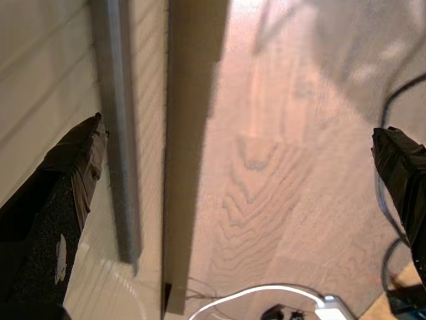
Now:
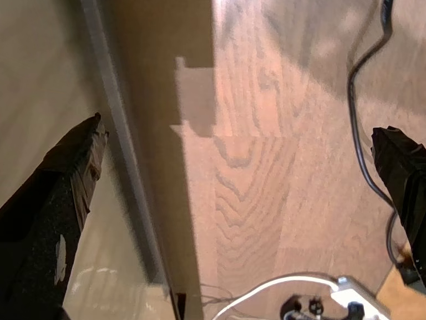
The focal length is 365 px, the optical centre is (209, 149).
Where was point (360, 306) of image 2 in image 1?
out of view
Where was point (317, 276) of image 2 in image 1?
[305, 290]
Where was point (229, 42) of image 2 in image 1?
[274, 44]
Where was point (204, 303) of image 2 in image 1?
[188, 296]
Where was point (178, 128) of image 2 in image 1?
[205, 120]
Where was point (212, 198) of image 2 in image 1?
[220, 194]
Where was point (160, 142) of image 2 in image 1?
[182, 130]
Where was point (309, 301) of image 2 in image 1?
[291, 313]
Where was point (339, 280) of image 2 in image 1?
[326, 298]
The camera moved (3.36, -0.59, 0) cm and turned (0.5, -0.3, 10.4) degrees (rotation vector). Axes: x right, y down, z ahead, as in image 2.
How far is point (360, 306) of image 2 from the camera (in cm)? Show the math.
Same point in image 1: out of view, so can't triangulate
Depth ≈ 84.4 cm
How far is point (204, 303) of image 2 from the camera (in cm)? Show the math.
Same point in image 1: (188, 296)
Lens distortion: small
Corrected for the turn = (188, 296) rotated by (-0.5, 0.3, -10.4) degrees = (217, 301)
Shift in x = 217 - 204 = 13 px
Pixels from centre = 217 - 209 = 8 px
Depth = (focal length · move right - pixels from centre · move ahead) / shift = (365 · 3.36 - 8 · 0) / 13 = (1226.4 - 0) / 13 = 1226.4 / 13 = 94.3 cm
